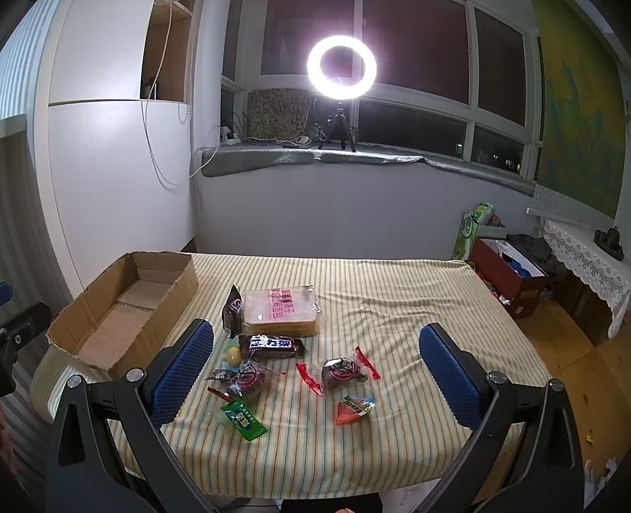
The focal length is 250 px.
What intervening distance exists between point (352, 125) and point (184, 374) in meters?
1.60

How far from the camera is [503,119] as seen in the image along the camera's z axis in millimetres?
1283

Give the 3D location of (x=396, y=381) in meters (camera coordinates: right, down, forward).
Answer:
(0.097, 0.150, 0.263)

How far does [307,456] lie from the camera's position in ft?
0.59

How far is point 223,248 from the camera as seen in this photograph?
0.96m

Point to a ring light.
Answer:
(341, 64)

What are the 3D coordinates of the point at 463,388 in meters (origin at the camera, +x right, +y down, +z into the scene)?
(0.050, 0.045, 0.064)

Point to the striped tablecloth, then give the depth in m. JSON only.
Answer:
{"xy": [393, 302], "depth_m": 0.397}

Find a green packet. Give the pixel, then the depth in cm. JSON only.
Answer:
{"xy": [243, 419], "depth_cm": 19.6}

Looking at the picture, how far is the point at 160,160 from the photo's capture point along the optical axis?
59.7 cm

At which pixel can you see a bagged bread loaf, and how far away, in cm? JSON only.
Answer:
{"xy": [282, 312], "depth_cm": 32.6}

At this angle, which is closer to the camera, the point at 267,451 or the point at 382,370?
the point at 267,451

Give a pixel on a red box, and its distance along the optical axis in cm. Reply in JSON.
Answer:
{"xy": [512, 279], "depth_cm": 61.7}

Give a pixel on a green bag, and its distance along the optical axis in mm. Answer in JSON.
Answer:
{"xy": [469, 234], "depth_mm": 873}

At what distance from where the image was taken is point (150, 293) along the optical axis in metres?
0.37

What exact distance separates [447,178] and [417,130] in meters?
0.80

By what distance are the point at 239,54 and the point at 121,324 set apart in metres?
1.60

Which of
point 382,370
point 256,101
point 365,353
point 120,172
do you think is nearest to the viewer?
point 382,370

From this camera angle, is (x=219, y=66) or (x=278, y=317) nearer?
(x=278, y=317)

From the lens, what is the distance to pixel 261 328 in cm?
31.0

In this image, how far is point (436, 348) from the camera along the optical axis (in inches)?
3.51

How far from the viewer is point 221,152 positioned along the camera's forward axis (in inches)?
31.04

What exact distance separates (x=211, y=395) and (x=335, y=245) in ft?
2.57
